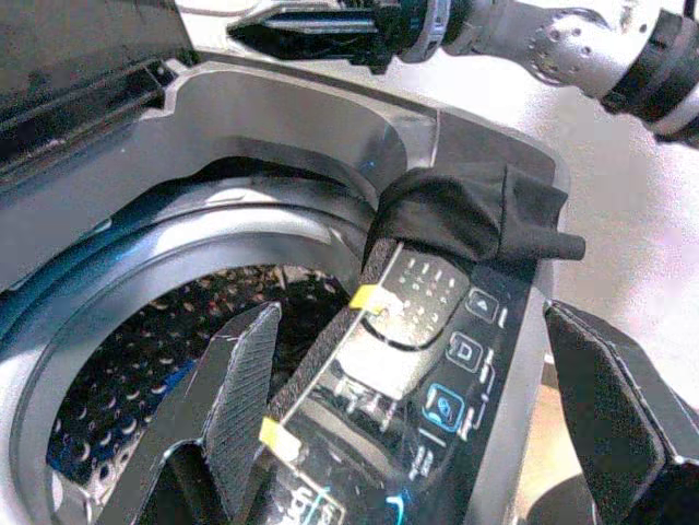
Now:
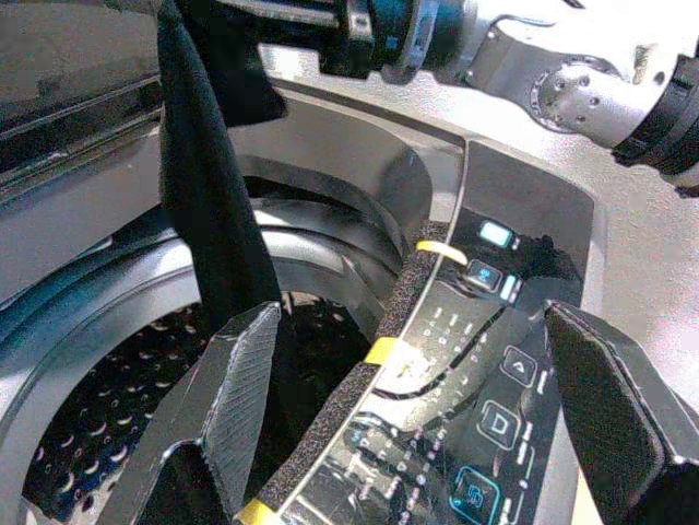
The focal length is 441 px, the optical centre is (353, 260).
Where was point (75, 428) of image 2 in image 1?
[87, 402]
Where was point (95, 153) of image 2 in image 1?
[90, 139]
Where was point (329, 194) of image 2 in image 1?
[315, 169]
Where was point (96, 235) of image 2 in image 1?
[96, 218]
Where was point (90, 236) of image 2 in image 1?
[90, 219]
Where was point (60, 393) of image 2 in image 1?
[71, 369]
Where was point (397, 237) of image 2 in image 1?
[377, 206]
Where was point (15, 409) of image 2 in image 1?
[33, 383]
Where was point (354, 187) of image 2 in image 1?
[337, 161]
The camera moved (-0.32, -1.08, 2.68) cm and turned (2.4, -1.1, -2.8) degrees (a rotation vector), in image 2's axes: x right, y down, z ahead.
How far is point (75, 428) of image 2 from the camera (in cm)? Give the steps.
In image 1: (87, 402)
Lens distortion: small
Corrected for the turn = (87, 402) rotated by (-2.4, 1.1, 2.8) degrees = (88, 408)
Disparity in y = 408 - 428 = -20 px
Pixels from centre = 408 - 260 = 148 px
Depth = (focal length * move down - pixels from centre * move ahead) / disparity = (441 * (-1.08) - 148 * 2.68) / (-20) = (-476.28 - 396.64) / (-20) = -872.92 / (-20) = 43.6 cm
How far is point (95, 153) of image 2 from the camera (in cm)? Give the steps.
In image 1: (90, 139)
Lens distortion: small
Corrected for the turn = (90, 139) rotated by (-2.4, 1.1, 2.8) degrees = (110, 148)
Disparity in x = 110 - 95 = 15 px
Pixels from centre = 110 - 353 = -243 px
Depth = (focal length * move right - pixels from centre * move ahead) / disparity = (441 * (-0.32) - (-243) * 2.68) / 15 = (-141.12 - (-651.24)) / 15 = 510.12 / 15 = 34.0 cm
